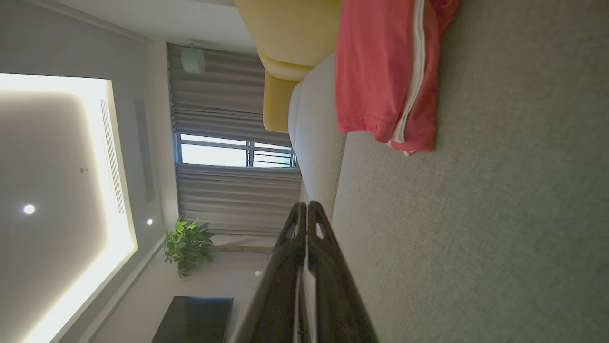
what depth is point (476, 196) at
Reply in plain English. It's roughly 0.13 metres from the lens.
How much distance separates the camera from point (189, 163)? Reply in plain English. Close to 3.82 metres.
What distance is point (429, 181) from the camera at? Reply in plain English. Maybe 0.17 metres.
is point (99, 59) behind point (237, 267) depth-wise No
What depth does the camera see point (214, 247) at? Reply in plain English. I'd estimate 3.55 metres.
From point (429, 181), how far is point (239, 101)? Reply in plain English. Looks like 3.71 metres.
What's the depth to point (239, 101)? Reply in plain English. About 3.48 metres.
